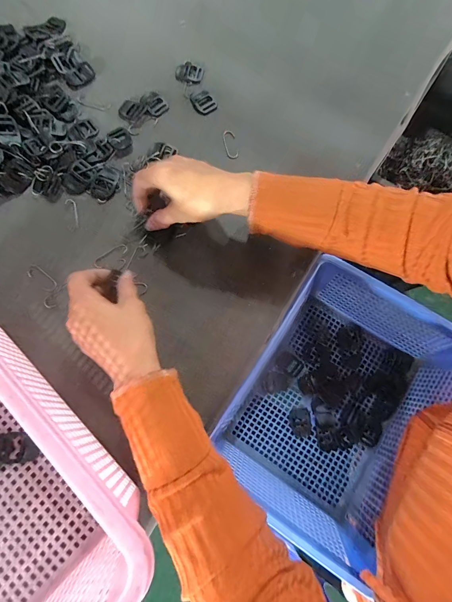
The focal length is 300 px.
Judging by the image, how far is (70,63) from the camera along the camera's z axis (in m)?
0.423

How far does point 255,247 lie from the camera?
0.366m

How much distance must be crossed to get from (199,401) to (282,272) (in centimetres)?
17.9

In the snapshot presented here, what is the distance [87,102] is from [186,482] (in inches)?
19.01

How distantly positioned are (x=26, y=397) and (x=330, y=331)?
39.9 centimetres

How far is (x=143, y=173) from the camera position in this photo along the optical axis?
1.039 ft

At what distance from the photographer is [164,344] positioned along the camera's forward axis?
0.332 metres

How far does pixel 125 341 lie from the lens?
0.257m

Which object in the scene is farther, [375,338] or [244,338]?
[375,338]

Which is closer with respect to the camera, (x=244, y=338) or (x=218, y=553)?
(x=218, y=553)

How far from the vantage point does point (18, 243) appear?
0.359m

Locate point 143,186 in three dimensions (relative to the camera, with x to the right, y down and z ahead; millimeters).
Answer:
(-90, -125, 325)

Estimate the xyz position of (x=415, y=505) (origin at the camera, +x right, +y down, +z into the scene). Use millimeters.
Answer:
(137, 149, 216)

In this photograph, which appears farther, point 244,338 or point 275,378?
point 275,378

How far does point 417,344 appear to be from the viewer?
0.419m

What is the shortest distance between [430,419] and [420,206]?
212mm

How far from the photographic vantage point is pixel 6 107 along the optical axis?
37.8 cm

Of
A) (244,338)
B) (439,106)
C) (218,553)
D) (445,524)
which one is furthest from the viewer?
(439,106)

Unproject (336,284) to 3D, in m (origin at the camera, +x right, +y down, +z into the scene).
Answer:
(0.155, -0.023, 0.420)

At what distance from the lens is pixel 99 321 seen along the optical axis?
0.260 m

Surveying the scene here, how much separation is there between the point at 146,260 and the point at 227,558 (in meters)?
0.291

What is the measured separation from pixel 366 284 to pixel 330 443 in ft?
0.751

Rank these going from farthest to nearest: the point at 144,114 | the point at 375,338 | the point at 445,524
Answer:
the point at 375,338 → the point at 144,114 → the point at 445,524
